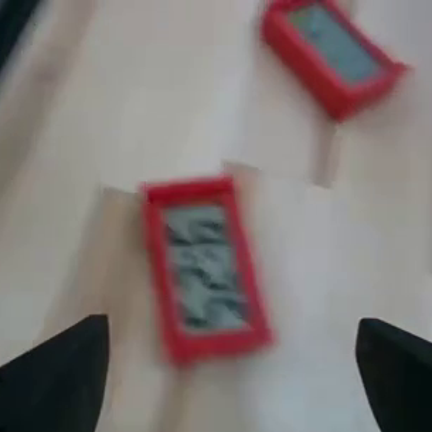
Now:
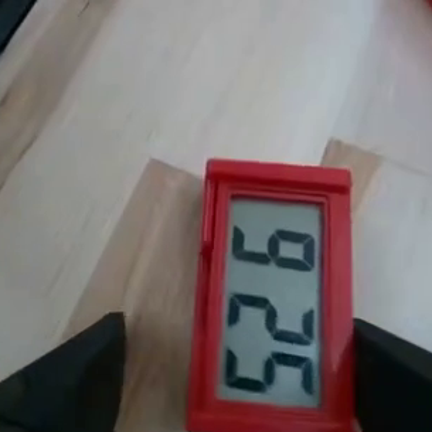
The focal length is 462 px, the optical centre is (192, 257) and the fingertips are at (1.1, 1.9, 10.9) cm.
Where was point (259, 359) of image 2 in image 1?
[201, 305]
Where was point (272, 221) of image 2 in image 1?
[192, 218]
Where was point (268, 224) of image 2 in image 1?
[189, 220]
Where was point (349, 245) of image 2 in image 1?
[244, 227]
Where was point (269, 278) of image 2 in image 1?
[197, 253]
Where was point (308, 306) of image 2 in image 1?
[226, 266]
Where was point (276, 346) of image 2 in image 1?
[211, 295]
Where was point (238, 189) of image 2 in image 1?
[166, 202]
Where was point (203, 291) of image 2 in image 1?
[154, 268]
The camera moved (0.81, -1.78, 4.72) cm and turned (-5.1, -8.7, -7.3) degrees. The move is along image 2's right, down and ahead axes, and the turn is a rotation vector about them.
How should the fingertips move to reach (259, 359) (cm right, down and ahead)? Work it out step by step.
Match in image 1: (201, 305)
Lens distortion: small
With the camera's turn undone = (201, 305) rotated by (5.1, 8.7, 7.3) degrees = (268, 269)
Parallax in y = 269 - 359 = -90 px
Pixels from centre = 269 - 257 = 12 px
Depth = (focal length · move down - pixels from centre · move ahead) / parallax = (462 · (-1.78) - 12 · 4.72) / (-90) = (-822.36 - 56.64) / (-90) = -879 / (-90) = 9.8 cm
Right of the camera = (x - centre x) · depth / focal length = (259 - 192) · 9.8 / 462 = 1.4 cm
Down from the camera = (y - centre y) · depth / focal length = (359 - 257) · 9.8 / 462 = 2.2 cm
From the fingertips = (right, down, depth) - fingertips = (1.4, 2.2, 9.8) - (1.1, 1.9, 10.9) = (0.3, 0.3, -1.1) cm
Would the fingertips close on that exact spot? yes
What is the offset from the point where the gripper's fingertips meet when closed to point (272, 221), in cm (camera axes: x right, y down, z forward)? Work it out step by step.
Match in image 1: (192, 218)
Lens distortion: small
With the camera's turn undone = (192, 218) rotated by (5.1, 8.7, 7.3) degrees = (271, 180)
Parallax in y = 180 - 221 = -41 px
Pixels from centre = 180 - 257 = -77 px
Depth = (focal length · move down - pixels from centre · move ahead) / parallax = (462 · (-1.78) - (-77) · 4.72) / (-41) = (-822.36 - (-363.44)) / (-41) = -458.92 / (-41) = 11.2 cm
Right of the camera = (x - centre x) · depth / focal length = (272 - 192) · 11.2 / 462 = 1.9 cm
Down from the camera = (y - centre y) · depth / focal length = (221 - 257) · 11.2 / 462 = -0.9 cm
From the fingertips = (right, down, depth) - fingertips = (1.9, -0.9, 11.2) - (1.1, 1.9, 10.9) = (0.8, -2.8, 0.3) cm
Would the fingertips close on that exact spot? no
